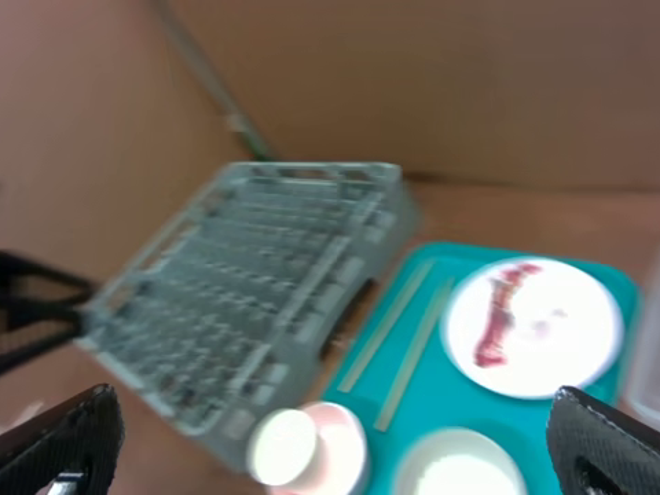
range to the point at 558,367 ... 18.6 inches
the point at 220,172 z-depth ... 40.9 inches
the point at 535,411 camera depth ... 18.1 inches
